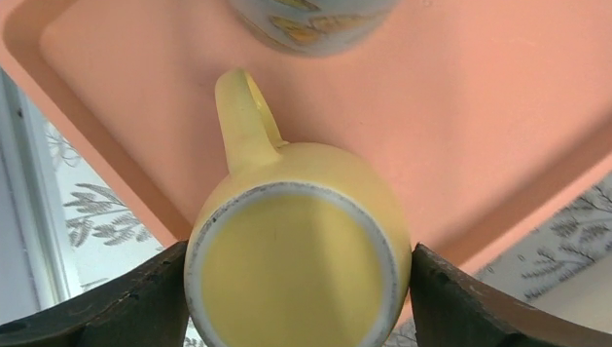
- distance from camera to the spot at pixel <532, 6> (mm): 208
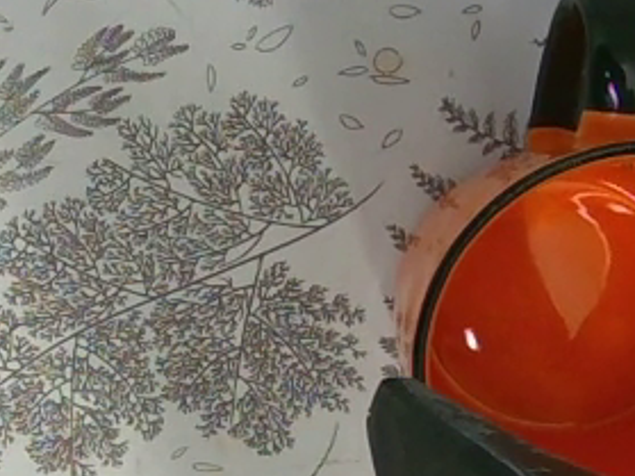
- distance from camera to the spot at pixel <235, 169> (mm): 290
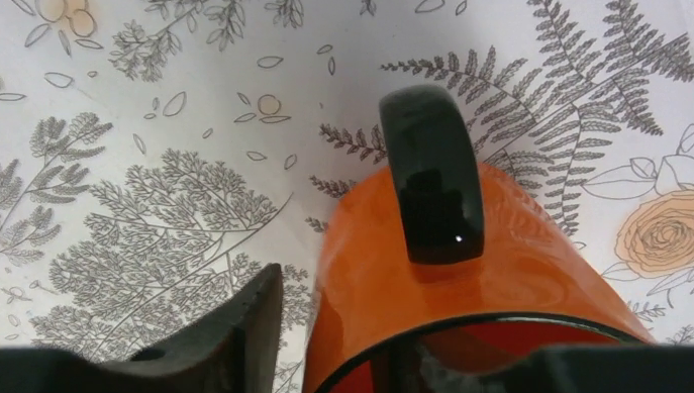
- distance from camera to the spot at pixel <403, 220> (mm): 83
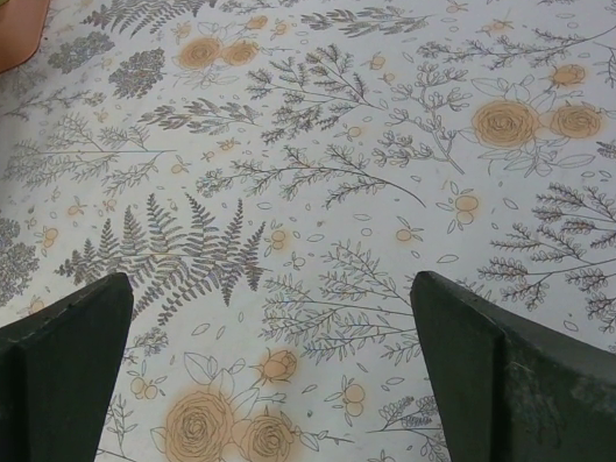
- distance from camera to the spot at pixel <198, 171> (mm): 369
